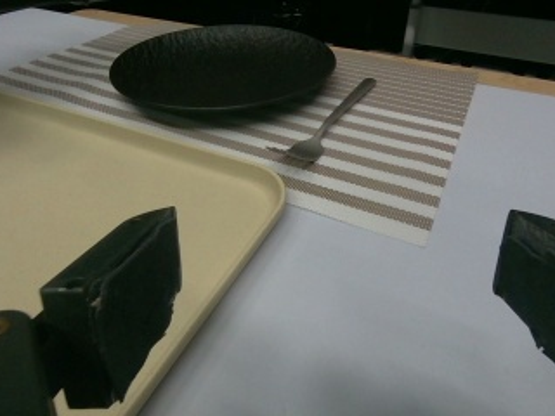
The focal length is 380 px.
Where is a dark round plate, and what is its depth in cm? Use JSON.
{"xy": [229, 66], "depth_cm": 37.9}
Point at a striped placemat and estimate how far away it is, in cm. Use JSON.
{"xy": [372, 186], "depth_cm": 24.9}
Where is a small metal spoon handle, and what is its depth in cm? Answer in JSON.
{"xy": [368, 84], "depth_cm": 36.1}
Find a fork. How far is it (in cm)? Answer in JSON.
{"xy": [306, 151], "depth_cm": 27.7}
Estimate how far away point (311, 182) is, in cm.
25.2
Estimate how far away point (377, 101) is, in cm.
34.4
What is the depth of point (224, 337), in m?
0.168
